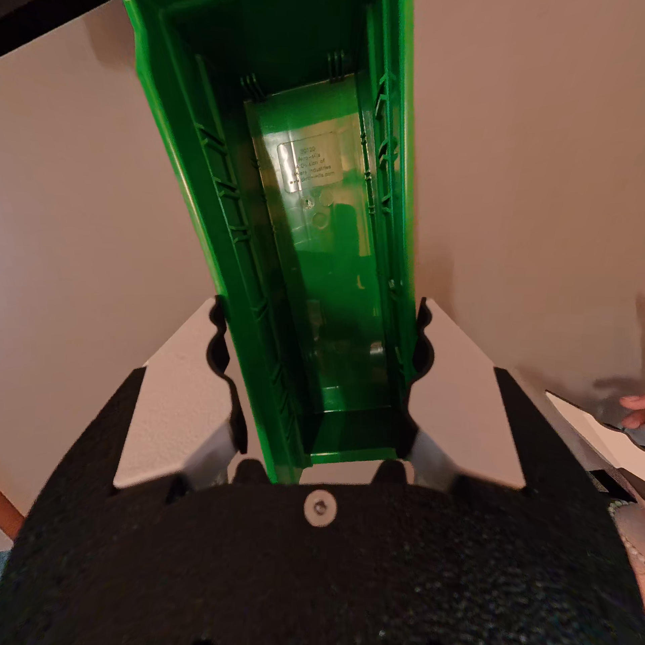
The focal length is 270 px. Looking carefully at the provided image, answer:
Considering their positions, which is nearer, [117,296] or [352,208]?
[352,208]

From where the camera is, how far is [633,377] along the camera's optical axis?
29.1 cm

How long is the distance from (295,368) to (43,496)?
0.165 m

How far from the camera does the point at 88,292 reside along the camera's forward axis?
0.312 metres

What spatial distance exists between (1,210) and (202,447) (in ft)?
1.347

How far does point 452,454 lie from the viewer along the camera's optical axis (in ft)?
0.206

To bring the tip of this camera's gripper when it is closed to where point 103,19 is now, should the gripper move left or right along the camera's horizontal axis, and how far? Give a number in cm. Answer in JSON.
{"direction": "left", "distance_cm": 17.9}

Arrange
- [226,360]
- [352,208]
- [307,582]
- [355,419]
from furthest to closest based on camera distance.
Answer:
[355,419] → [352,208] → [226,360] → [307,582]

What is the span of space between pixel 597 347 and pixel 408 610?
368mm

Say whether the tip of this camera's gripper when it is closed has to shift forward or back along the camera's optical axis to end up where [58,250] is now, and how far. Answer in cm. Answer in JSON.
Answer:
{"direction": "forward", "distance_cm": 14.4}

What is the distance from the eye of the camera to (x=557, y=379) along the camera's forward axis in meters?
0.300

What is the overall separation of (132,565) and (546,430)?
91 millimetres

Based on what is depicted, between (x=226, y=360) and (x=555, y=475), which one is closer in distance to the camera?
(x=555, y=475)

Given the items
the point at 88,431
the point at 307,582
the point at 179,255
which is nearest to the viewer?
the point at 307,582

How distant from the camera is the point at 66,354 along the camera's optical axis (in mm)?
345

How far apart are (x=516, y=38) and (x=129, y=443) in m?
0.341

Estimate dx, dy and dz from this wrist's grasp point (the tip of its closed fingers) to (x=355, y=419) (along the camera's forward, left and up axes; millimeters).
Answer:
(85, -29, -99)

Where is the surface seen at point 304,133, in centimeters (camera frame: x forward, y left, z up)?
(17.8, 1.2, 12.5)

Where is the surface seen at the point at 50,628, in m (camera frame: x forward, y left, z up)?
(0.040, 0.040, -0.045)

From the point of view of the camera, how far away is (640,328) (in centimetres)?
27.2

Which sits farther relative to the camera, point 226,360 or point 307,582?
point 226,360

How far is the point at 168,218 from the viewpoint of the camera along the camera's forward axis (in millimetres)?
275

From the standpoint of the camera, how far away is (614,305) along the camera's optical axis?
0.267 metres

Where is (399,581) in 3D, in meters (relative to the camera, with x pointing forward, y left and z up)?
(0.042, -0.012, -0.040)

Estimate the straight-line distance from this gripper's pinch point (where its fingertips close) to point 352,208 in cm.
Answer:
7.6

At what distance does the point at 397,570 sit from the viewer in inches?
1.68
